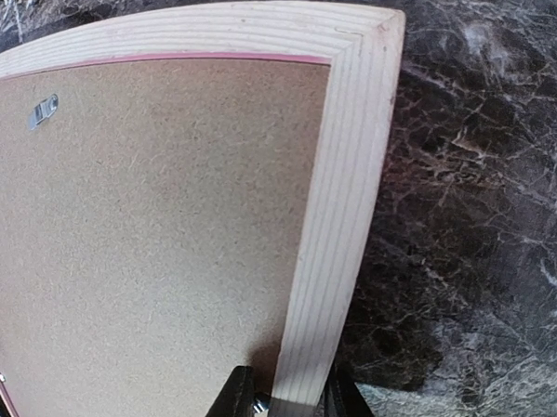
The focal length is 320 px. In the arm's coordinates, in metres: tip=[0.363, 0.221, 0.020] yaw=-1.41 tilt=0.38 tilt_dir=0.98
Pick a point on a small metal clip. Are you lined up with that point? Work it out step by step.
Small metal clip: at (46, 109)
Spot straight below the gripper: (290, 380)
Gap right in the picture ≈ -0.110 m
Gap up in the picture ≈ 0.097 m
Picture right, in the arm's axes = (cos(yaw), sin(yaw)) = (cos(-1.41), sin(-1.41)) = (0.160, -0.987)
Picture up, in the arm's axes = (-sin(yaw), cos(yaw)) = (0.987, 0.160)
Move = gap right × picture right + gap up × picture up = -0.110 × (0.160, -0.987) + 0.097 × (0.987, 0.160) = (0.078, 0.124) m
Target = tip + move = (0.363, 0.221) + (0.078, 0.124) = (0.441, 0.345) m
Length of the move = √(0.078² + 0.124²) = 0.146 m
Lined up (within 0.02 m)? 0.146 ≥ 0.02, so no
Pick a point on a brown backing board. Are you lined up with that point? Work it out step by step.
Brown backing board: at (153, 200)
Spot straight below the gripper: (290, 380)
Gap right in the picture ≈ -0.045 m
Gap up in the picture ≈ 0.057 m
Picture right, in the arm's axes = (cos(yaw), sin(yaw)) = (cos(-1.41), sin(-1.41)) = (0.160, -0.987)
Picture up, in the arm's axes = (-sin(yaw), cos(yaw)) = (0.987, 0.160)
Move = gap right × picture right + gap up × picture up = -0.045 × (0.160, -0.987) + 0.057 × (0.987, 0.160) = (0.049, 0.054) m
Target = tip + move = (0.363, 0.221) + (0.049, 0.054) = (0.412, 0.275) m
Length of the move = √(0.049² + 0.054²) = 0.073 m
Lined up (within 0.02 m)? 0.073 ≥ 0.02, so no
